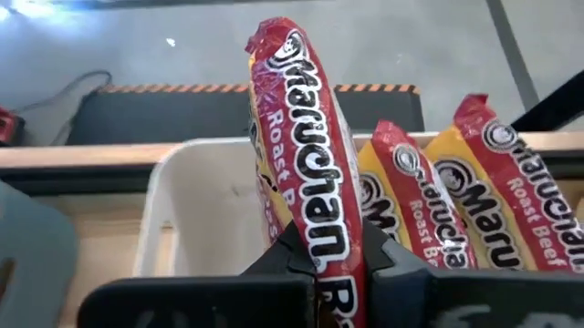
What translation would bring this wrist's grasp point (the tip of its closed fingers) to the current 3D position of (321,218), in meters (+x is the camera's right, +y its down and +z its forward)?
(-0.005, -0.006, -0.040)

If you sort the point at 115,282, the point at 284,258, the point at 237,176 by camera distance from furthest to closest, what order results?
the point at 237,176 > the point at 284,258 > the point at 115,282

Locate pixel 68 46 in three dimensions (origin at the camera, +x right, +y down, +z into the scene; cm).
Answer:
(-112.8, -58.5, 144.1)

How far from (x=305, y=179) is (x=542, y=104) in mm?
328

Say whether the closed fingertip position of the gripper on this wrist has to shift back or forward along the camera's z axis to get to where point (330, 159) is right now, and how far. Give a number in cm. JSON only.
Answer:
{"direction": "back", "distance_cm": 3.5}

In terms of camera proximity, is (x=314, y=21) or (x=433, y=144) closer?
(x=433, y=144)

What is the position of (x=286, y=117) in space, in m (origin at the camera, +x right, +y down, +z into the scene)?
(-0.003, -0.013, 0.079)

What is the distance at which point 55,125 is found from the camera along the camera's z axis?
1264mm

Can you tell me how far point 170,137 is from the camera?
1.213 m

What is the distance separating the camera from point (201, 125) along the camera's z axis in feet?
4.035

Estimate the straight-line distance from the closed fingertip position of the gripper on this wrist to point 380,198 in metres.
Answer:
0.035

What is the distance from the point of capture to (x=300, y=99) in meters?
0.080

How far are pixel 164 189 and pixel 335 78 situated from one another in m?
1.221

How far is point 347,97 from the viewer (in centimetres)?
126.3

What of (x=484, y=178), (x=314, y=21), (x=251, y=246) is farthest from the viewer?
(x=314, y=21)

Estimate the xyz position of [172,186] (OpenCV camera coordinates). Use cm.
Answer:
(-7.0, 1.2, 16.3)

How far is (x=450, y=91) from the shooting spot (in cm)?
124.5

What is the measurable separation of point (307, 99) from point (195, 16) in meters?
1.663

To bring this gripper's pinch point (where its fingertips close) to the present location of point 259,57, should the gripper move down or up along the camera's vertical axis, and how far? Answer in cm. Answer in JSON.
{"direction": "up", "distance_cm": 5.1}

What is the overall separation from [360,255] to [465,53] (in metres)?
1.550

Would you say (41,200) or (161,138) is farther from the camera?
(161,138)

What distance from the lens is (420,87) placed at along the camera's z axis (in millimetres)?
1259

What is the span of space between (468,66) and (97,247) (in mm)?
1490

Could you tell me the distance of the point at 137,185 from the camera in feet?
0.774

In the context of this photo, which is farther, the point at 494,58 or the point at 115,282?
the point at 494,58

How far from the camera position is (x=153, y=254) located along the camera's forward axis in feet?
0.503
